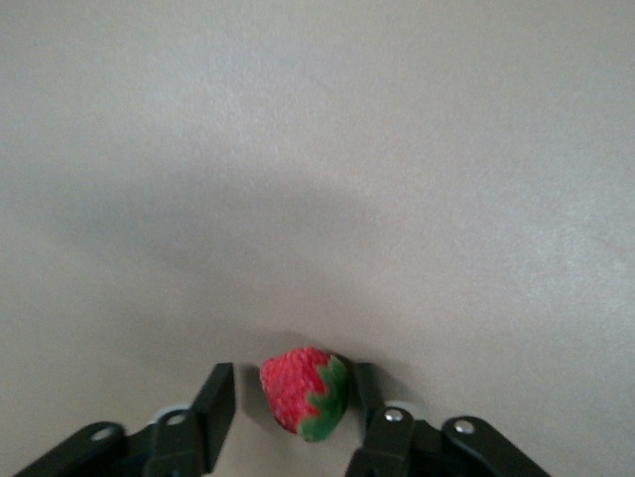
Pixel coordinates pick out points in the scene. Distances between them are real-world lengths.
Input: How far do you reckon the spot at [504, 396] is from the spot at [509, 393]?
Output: approximately 0.002 metres
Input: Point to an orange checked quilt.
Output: No orange checked quilt in view, so I can't say.
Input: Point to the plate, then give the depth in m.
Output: I can't see the plate here.
